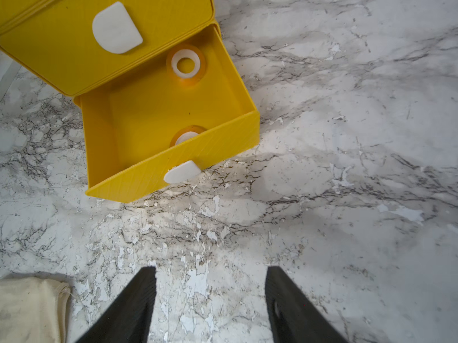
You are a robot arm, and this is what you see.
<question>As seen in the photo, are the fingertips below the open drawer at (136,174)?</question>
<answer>Yes</answer>
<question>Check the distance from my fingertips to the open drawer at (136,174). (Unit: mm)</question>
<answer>Approximately 126 mm</answer>
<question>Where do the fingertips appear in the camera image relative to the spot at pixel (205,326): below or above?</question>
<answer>Above</answer>
